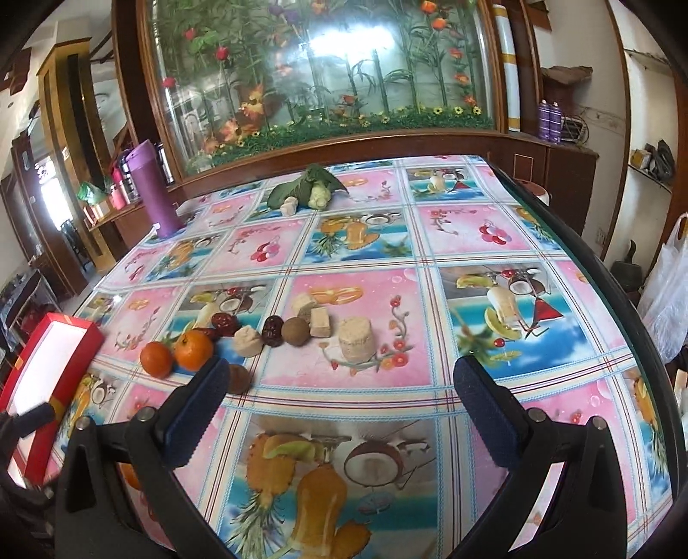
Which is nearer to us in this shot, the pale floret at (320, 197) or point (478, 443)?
Point (478, 443) sits closer.
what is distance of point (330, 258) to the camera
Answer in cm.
About 29.0 centimetres.
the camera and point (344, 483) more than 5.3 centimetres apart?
yes
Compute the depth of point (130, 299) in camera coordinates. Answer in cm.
The depth is 31.3 centimetres.
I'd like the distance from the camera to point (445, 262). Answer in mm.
Around 250 millimetres.
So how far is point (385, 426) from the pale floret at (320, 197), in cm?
Just about 32.9 centimetres.
